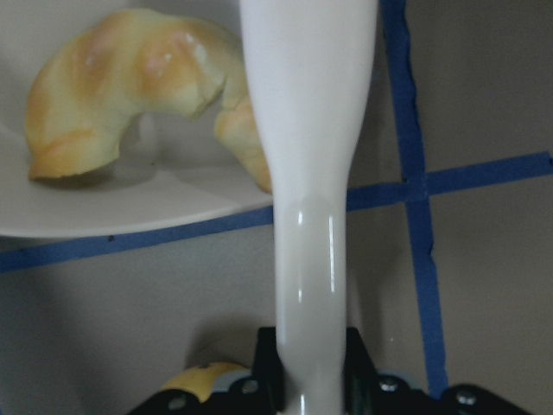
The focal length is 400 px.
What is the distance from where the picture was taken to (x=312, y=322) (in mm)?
122

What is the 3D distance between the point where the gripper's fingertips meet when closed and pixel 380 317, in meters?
0.046

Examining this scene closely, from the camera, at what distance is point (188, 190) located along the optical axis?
0.564 feet

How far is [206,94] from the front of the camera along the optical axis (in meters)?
0.143

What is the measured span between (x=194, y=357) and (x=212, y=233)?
68 millimetres

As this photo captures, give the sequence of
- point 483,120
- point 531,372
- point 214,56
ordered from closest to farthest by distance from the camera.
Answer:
point 214,56 → point 483,120 → point 531,372

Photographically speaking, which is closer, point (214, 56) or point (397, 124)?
point (214, 56)

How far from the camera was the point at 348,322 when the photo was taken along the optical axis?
19.0 centimetres

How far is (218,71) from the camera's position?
0.139 metres

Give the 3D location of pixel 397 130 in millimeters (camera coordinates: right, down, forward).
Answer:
(47, -31, 164)

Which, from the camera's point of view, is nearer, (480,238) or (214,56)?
(214,56)

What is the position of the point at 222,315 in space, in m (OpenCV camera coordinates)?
(-0.029, 0.054, 0.194)

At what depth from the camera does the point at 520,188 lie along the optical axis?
167 mm

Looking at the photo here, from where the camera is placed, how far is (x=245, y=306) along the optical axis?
0.192m

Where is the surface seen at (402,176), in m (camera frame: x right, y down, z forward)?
(0.051, -0.012, 0.170)

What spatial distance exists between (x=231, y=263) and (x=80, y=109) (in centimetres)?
9.0

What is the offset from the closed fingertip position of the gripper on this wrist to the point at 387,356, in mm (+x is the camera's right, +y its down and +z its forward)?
(41, 14, 34)

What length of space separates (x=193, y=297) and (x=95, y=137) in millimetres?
86

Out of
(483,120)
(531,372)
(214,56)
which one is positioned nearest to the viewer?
(214,56)

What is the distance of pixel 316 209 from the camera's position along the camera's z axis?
11.8cm

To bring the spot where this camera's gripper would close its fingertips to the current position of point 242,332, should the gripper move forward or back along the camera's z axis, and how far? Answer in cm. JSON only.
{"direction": "forward", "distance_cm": 3.6}

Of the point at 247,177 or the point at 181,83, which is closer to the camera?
the point at 181,83

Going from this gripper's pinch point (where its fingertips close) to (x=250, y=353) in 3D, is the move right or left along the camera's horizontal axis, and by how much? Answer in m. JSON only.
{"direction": "left", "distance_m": 0.026}

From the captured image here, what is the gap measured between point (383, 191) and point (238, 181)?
0.062 m

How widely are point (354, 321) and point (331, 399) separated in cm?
6.6

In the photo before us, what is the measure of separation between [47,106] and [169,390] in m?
0.114

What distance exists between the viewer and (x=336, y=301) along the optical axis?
0.121 m
